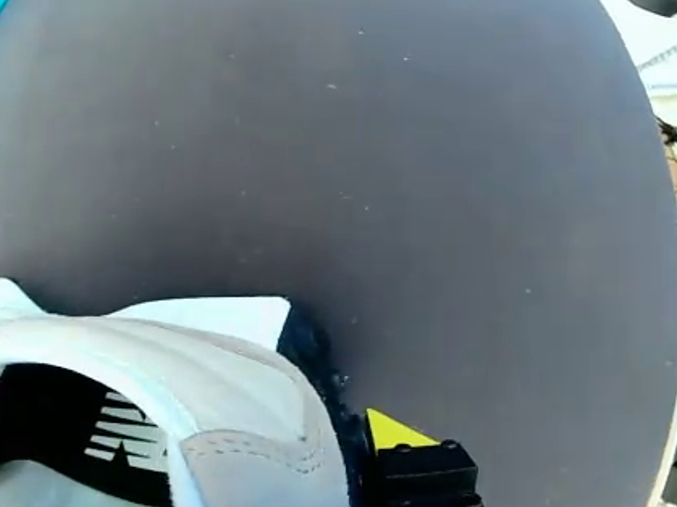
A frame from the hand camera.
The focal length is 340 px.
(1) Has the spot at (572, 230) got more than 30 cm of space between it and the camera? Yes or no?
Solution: no
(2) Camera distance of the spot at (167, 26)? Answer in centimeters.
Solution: 16
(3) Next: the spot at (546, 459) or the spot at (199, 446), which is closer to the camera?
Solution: spot at (199, 446)
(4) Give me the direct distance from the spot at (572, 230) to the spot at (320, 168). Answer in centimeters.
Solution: 14
